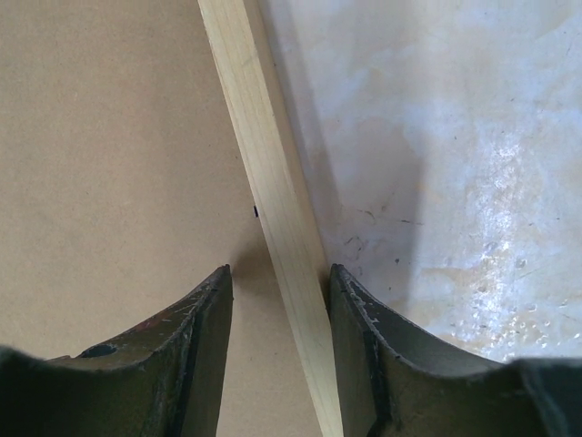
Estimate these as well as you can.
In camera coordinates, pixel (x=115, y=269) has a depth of 17.9 centimetres.
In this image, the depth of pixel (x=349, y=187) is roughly 14.3 centimetres.
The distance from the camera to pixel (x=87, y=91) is 16.1 centimetres.
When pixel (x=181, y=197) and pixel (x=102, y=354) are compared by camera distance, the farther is pixel (x=181, y=197).
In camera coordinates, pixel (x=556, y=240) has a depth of 12.8 centimetres.
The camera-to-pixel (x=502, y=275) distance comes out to 13.5 centimetres.
